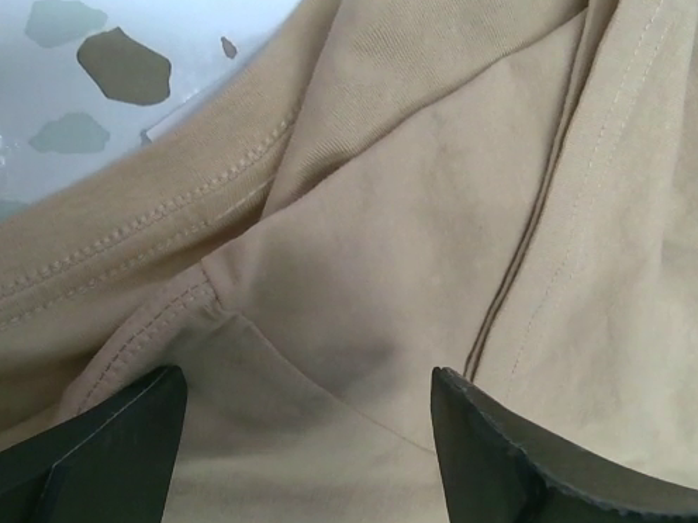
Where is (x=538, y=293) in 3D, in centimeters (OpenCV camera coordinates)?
(6.3, 1.1, 18.4)

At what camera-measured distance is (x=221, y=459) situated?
5.91 inches

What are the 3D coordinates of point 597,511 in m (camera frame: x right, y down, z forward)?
(0.027, 0.027, 0.058)

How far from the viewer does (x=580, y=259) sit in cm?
18.8

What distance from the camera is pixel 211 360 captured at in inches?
5.76

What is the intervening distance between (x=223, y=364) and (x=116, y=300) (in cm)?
3.3

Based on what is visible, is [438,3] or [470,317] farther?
[470,317]

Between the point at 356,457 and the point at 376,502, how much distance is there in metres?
0.020

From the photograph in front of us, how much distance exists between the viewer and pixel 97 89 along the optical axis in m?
0.129

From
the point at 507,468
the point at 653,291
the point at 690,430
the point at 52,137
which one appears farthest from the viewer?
the point at 690,430

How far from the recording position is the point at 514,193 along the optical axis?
175mm

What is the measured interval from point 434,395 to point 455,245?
1.95 inches

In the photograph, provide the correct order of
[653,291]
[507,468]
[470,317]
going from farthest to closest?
[653,291] → [470,317] → [507,468]

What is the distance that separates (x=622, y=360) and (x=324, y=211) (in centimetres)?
13.3

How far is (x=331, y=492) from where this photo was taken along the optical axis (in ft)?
0.541

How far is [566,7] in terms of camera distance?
6.77 inches

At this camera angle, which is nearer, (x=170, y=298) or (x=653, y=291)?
(x=170, y=298)

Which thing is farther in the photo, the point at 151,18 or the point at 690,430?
the point at 690,430

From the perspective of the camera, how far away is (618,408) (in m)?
0.208

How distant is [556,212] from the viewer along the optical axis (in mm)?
181

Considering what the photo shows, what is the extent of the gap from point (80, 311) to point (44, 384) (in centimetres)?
2.1

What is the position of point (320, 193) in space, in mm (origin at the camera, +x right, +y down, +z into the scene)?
(-8, -18, 148)
